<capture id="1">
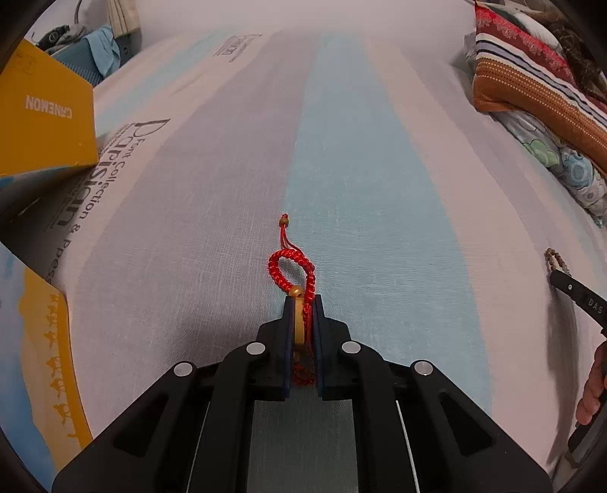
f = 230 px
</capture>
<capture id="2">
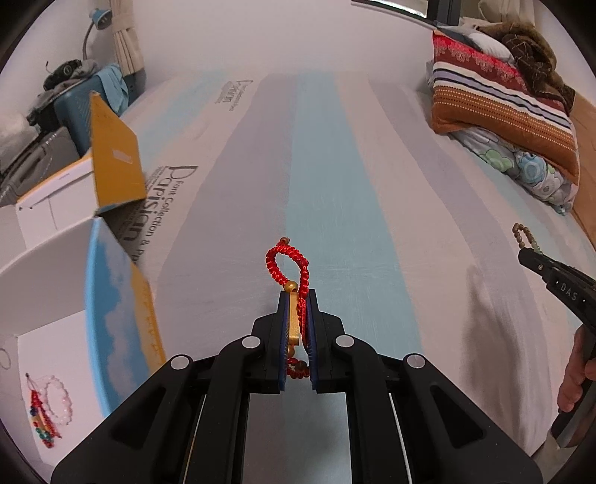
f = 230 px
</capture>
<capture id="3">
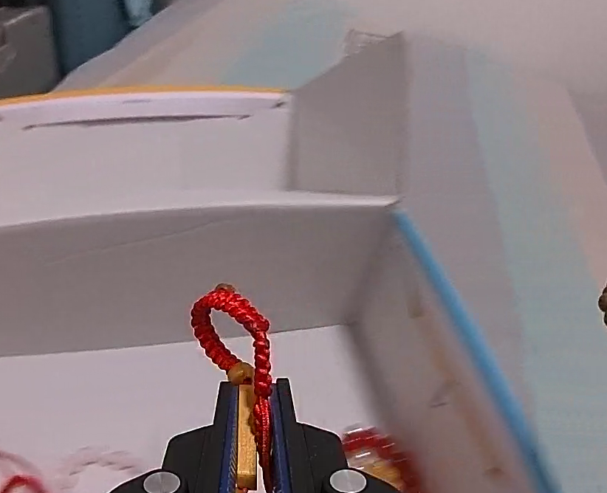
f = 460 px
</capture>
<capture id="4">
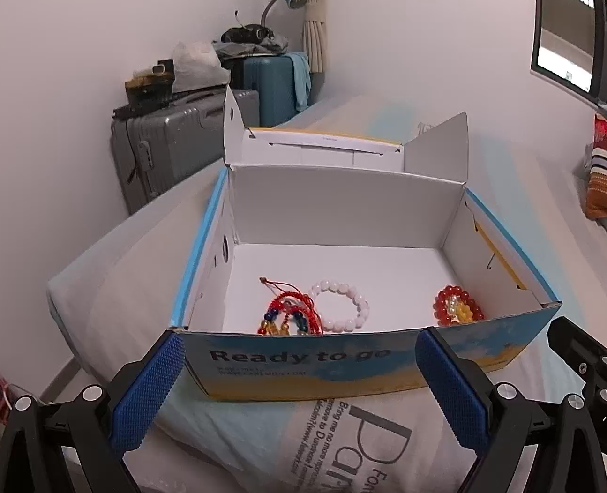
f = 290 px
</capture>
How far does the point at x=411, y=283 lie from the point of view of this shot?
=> 36.9 cm.
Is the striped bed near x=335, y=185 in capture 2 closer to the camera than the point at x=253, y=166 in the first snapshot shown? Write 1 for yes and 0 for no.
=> 0
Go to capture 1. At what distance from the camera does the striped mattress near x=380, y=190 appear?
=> 19.1 cm.
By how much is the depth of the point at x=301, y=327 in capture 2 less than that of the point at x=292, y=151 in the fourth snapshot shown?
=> 45.6 cm.
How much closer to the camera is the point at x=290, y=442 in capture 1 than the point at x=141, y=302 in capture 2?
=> 10.0 cm.
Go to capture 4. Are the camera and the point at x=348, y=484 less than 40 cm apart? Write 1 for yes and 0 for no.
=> 1
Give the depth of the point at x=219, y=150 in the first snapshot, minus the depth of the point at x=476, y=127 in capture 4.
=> -86.8 cm.
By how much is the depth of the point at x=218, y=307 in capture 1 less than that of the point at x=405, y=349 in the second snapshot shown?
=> 8.3 cm.
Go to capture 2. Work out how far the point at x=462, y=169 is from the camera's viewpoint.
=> 48.8 cm.
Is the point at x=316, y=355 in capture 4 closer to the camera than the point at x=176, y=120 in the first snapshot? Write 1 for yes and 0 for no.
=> 1
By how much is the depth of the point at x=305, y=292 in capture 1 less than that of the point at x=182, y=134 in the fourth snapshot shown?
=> 51.3 cm.
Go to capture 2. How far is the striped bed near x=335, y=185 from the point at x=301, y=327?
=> 30.8 cm.
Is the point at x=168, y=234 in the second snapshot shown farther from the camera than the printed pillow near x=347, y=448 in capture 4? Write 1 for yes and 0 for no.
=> 1
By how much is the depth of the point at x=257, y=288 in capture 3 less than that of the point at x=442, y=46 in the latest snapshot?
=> 62.3 cm.
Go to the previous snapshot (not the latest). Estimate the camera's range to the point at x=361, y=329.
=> 35.1 cm.
